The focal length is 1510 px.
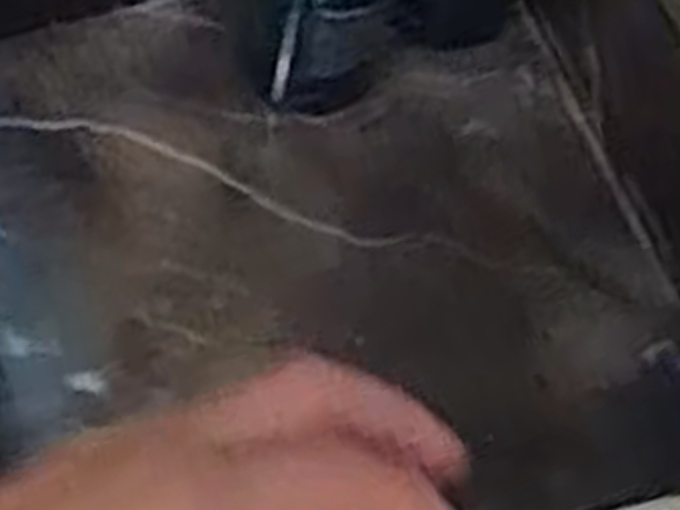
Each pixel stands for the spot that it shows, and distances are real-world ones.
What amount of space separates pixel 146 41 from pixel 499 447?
234 mm

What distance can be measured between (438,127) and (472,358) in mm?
105

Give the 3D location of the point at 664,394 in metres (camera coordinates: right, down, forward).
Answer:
(0.132, 0.057, 0.634)

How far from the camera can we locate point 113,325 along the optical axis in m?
0.611

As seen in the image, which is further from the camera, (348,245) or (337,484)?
(348,245)

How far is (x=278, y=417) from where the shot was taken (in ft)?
1.219

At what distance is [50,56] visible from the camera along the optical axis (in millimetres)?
658

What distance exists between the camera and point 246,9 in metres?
0.676

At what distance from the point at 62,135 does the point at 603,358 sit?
0.807 feet

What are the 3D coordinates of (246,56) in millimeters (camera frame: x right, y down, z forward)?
(-42, -89, 670)

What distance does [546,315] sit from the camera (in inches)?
25.28

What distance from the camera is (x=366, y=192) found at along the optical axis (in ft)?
2.131

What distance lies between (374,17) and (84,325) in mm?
176

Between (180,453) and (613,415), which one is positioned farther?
(613,415)

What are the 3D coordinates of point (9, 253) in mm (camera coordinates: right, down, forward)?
(-136, 0, 613)

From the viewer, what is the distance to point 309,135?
0.659 meters

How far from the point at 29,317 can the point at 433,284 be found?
0.556 ft

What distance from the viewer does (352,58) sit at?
2.105ft

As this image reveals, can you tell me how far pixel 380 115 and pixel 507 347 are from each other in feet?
0.382

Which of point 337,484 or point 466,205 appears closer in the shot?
point 337,484

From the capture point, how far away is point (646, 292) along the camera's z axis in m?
0.647
